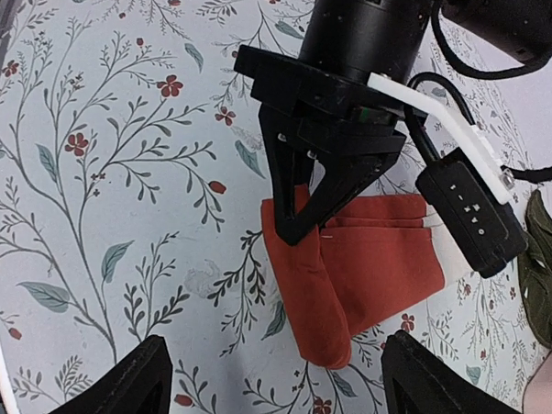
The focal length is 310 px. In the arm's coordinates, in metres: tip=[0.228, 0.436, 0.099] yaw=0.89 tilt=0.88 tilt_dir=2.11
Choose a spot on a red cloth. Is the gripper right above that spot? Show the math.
Red cloth: at (358, 272)
Spot straight below the gripper: (221, 332)
Gap right in the image ≈ 0.091 m
Gap up in the image ≈ 0.035 m
Image right, in the arm's axes = (cos(yaw), sin(yaw)) = (cos(0.89), sin(0.89)) = (0.629, 0.777)
Image up, in the arm's axes = (-sin(yaw), cos(yaw)) = (-0.777, 0.629)
Move = gap right * image right + gap up * image up = 0.091 * (0.629, 0.777) + 0.035 * (-0.777, 0.629) = (0.030, 0.093) m
Target = tip + move = (0.228, 0.436) + (0.030, 0.093) = (0.258, 0.529) m
Length of the move = sqrt(0.030^2 + 0.093^2) = 0.098 m
Lined up (within 0.02 m)? 0.098 >= 0.02, so no
